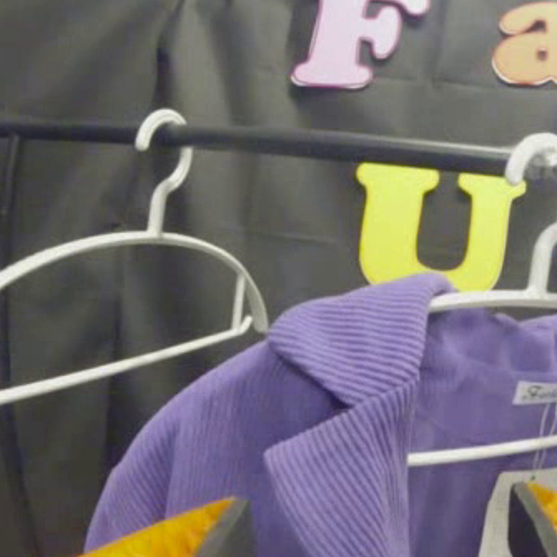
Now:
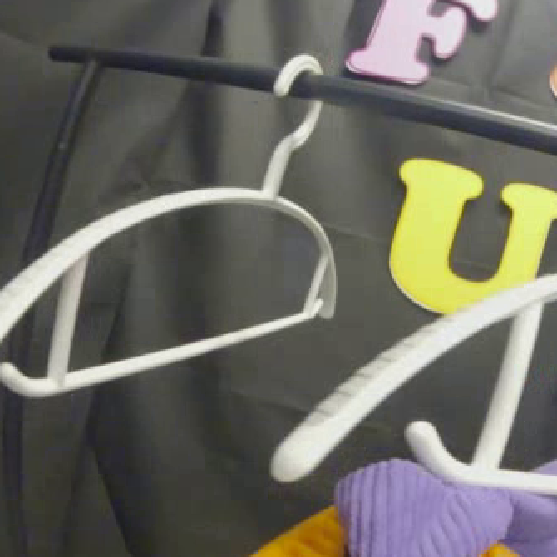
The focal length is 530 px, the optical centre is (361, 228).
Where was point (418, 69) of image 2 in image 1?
[360, 72]
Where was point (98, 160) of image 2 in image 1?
[76, 205]
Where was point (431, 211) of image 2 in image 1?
[392, 208]
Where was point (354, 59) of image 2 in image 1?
[298, 72]
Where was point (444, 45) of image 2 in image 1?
[382, 45]
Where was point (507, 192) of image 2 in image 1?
[463, 180]
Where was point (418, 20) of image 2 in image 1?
[354, 25]
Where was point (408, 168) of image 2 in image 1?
[363, 172]
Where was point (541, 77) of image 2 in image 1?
[482, 60]
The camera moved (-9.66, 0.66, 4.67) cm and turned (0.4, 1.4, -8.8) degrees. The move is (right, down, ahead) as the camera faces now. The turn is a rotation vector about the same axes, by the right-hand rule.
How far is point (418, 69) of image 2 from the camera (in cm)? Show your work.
Same point in image 1: (360, 72)
Lens distortion: too large to triangulate
Depth ≈ 112.8 cm
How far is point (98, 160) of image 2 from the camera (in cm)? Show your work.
Same point in image 1: (76, 205)
Lens distortion: too large to triangulate
Depth ≈ 95.9 cm
